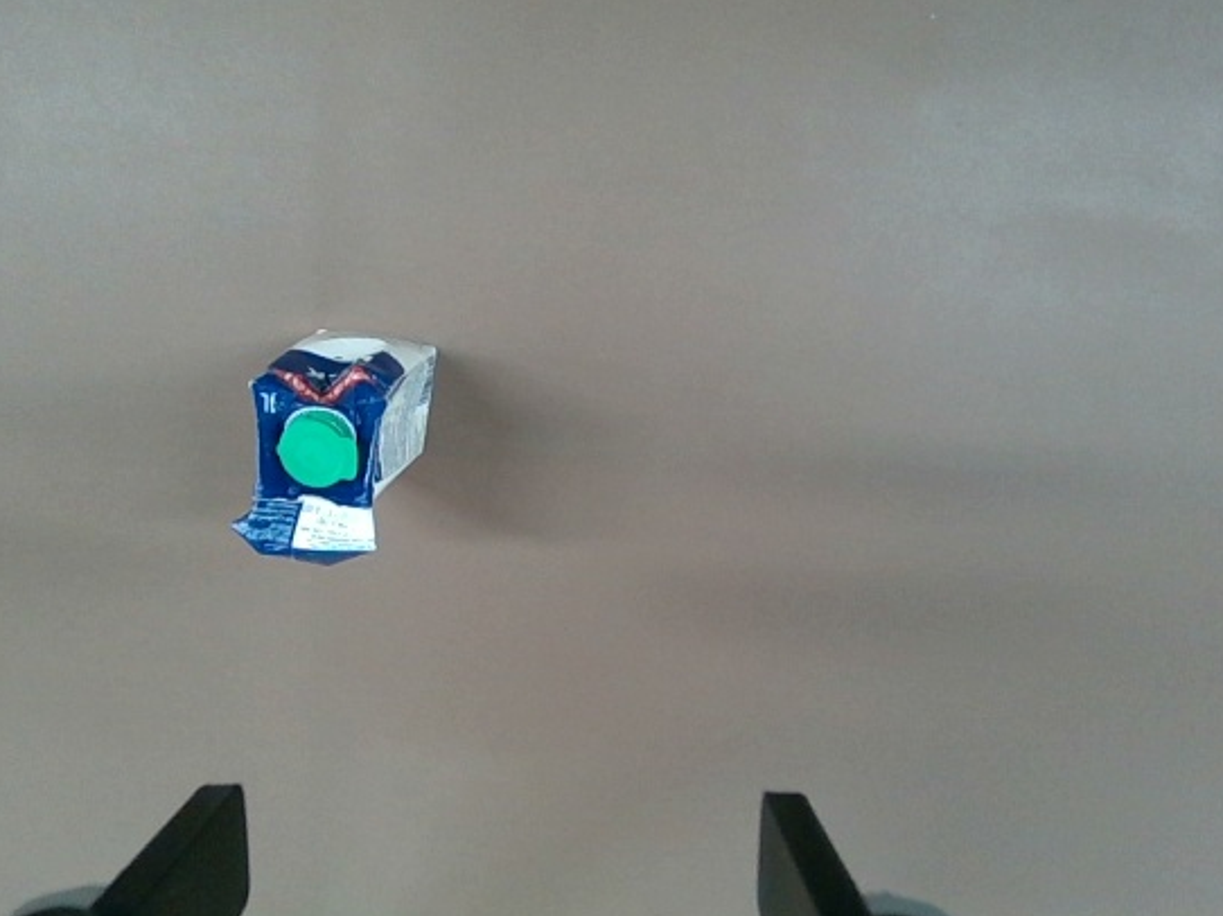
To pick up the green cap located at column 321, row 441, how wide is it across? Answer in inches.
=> 1.3 inches.
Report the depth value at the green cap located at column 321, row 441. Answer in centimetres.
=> 36.9 centimetres.
